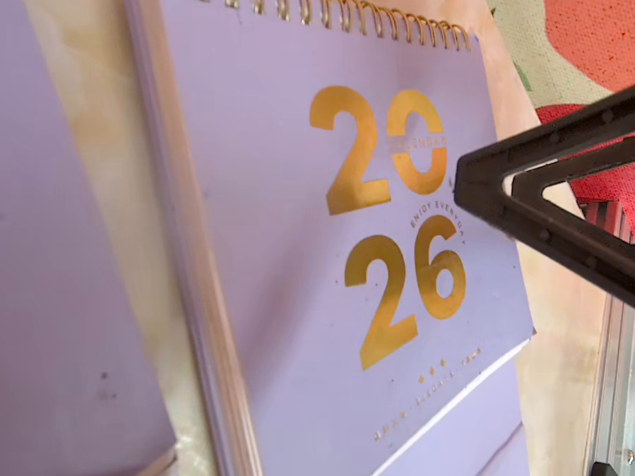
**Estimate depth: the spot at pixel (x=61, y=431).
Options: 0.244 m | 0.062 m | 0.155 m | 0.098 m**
0.098 m

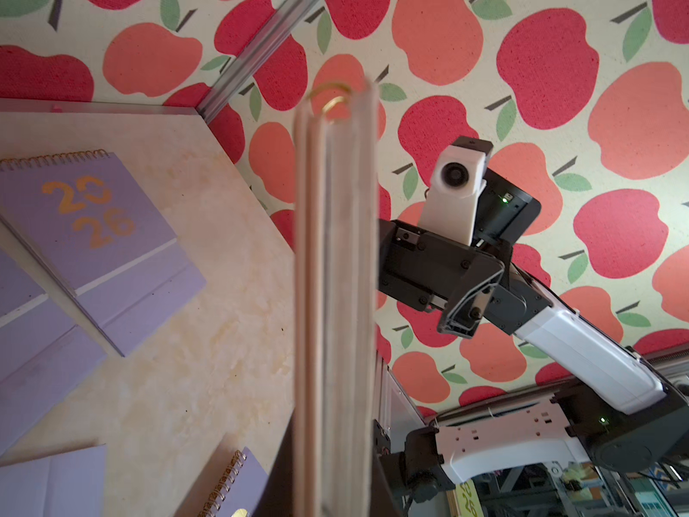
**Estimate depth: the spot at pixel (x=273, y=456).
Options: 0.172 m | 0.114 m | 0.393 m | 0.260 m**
0.393 m

